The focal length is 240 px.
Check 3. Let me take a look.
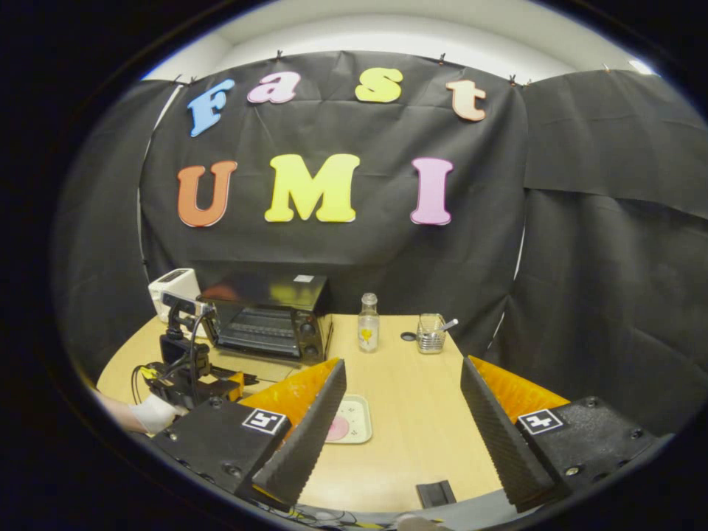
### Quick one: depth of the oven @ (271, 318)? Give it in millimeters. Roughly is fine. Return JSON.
{"result_mm": 718}

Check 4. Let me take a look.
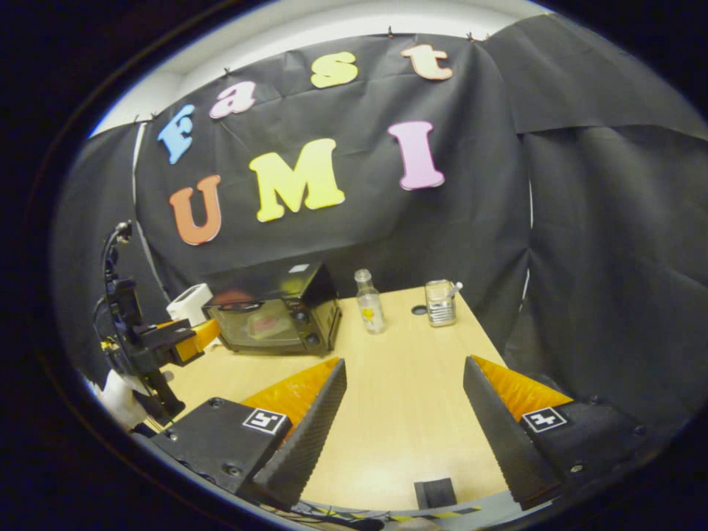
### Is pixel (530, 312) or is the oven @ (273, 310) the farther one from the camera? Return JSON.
{"result": "pixel (530, 312)"}

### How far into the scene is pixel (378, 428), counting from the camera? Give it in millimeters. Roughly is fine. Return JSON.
{"result_mm": 327}

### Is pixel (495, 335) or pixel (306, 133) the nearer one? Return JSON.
{"result": "pixel (306, 133)"}

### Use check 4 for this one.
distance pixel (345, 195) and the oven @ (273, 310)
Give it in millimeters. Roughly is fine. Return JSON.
{"result_mm": 542}

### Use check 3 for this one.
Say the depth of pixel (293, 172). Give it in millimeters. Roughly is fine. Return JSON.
{"result_mm": 871}

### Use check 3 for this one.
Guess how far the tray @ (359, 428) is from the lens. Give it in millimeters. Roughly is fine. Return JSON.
{"result_mm": 374}

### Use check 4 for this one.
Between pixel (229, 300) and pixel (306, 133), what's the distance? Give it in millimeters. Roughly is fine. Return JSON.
{"result_mm": 737}

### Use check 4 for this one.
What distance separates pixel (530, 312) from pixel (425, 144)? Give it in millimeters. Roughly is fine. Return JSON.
{"result_mm": 942}

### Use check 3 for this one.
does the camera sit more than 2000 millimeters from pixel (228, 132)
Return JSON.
{"result": false}

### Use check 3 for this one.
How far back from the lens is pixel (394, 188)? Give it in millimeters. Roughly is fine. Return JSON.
{"result_mm": 877}

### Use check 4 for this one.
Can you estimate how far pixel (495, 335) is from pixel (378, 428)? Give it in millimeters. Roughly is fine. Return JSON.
{"result_mm": 923}

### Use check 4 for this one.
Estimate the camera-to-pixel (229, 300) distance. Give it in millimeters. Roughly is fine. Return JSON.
{"result_mm": 597}

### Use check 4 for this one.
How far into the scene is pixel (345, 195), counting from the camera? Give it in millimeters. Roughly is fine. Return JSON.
{"result_mm": 854}

